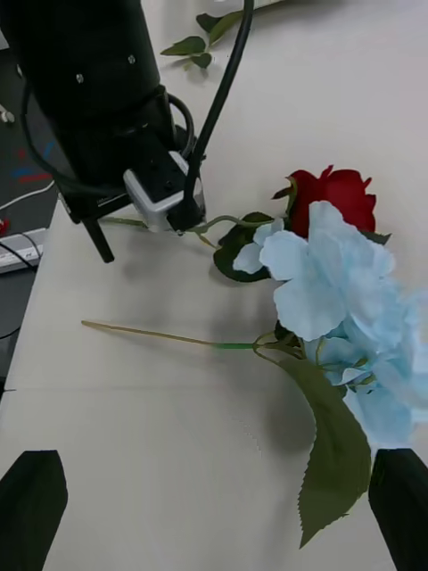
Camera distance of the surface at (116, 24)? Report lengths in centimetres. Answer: 20.0
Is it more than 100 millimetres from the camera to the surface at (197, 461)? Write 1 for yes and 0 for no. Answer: 1
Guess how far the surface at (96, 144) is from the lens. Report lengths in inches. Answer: 9.3
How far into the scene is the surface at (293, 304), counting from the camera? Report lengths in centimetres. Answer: 20.2
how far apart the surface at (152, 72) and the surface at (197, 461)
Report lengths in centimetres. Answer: 27.5
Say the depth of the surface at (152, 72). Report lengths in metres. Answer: 0.231
